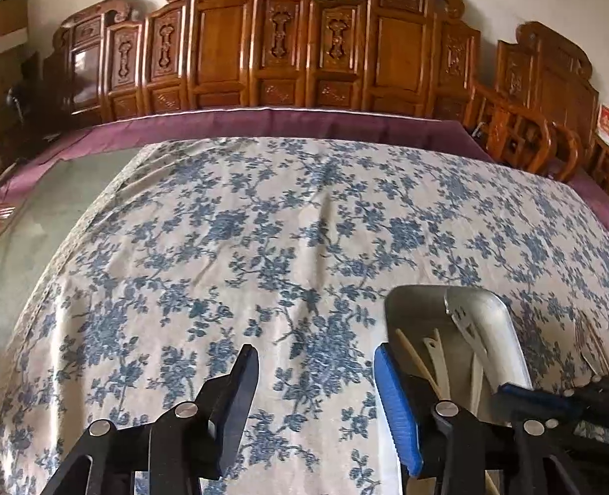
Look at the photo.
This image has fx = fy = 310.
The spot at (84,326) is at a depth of 10.2 inches.
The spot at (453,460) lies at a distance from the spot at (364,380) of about 7.7 inches.
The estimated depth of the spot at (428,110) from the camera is 43.3 inches.
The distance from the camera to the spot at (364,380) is 9.4 inches.
